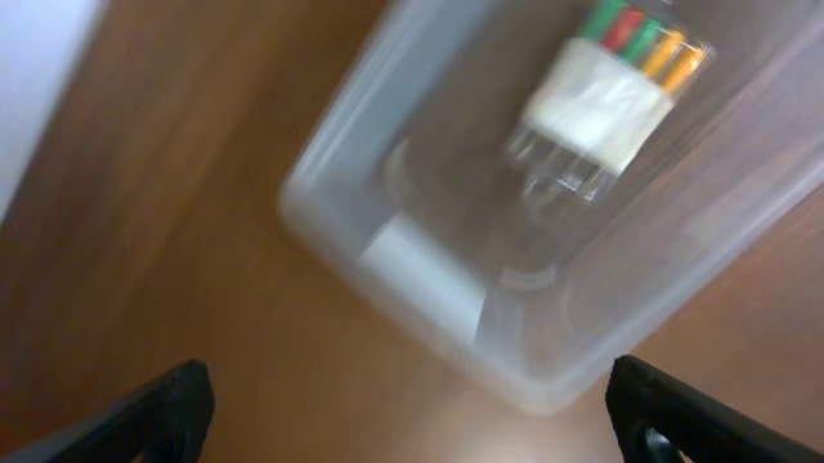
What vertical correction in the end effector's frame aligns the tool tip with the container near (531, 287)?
down by 104 millimetres

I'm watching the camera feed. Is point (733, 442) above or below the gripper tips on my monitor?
below

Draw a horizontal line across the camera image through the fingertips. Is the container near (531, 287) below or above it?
above

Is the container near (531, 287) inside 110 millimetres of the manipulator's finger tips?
no

